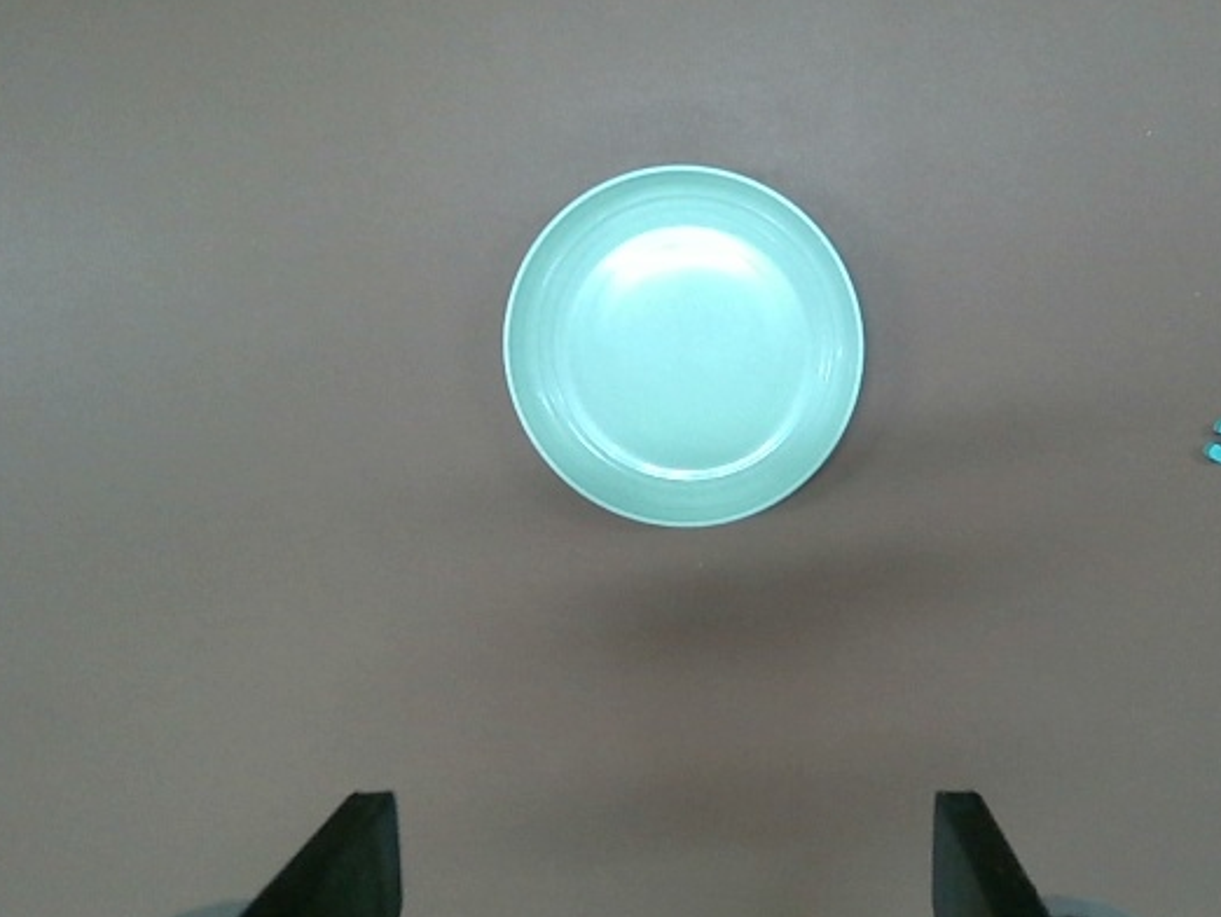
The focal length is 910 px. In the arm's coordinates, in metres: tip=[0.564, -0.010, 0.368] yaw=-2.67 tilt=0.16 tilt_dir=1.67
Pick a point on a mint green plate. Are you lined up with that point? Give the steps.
Mint green plate: pixel (684, 328)
Spot straight below the gripper: (742, 428)
Error right in the picture: about -0.032 m
Error up in the picture: about 0.057 m
Picture right, in the arm's axes = (cos(yaw), sin(yaw)) = (cos(-2.67), sin(-2.67)) = (-0.891, -0.454)
Picture up, in the arm's axes = (-sin(yaw), cos(yaw)) = (0.454, -0.891)
Move = error right * picture right + error up * picture up = -0.032 * (-0.891, -0.454) + 0.057 * (0.454, -0.891) = (0.054, -0.036) m
New position = tip + move = (0.564, -0.010) + (0.054, -0.036) = (0.618, -0.046) m
Length of the move = sqrt(0.054^2 + (-0.036)^2) = 0.065 m
Lined up (within 0.02 m)? 0.065 >= 0.02, so no
